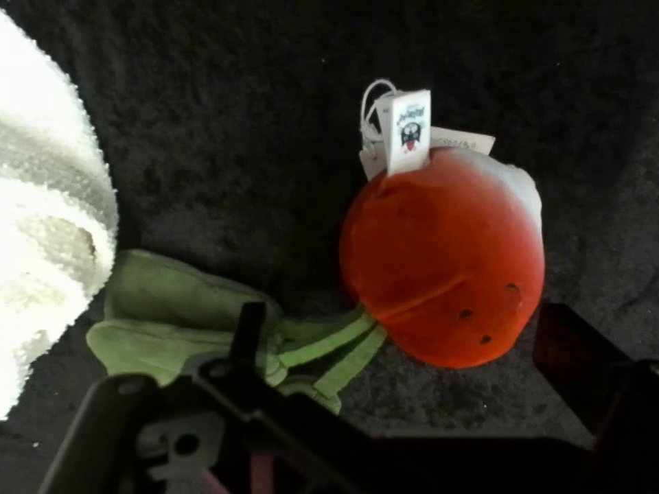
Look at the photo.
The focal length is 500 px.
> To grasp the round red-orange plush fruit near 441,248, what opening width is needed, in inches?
Approx. 2.8 inches
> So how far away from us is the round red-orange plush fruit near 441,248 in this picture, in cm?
Approx. 16.5 centimeters
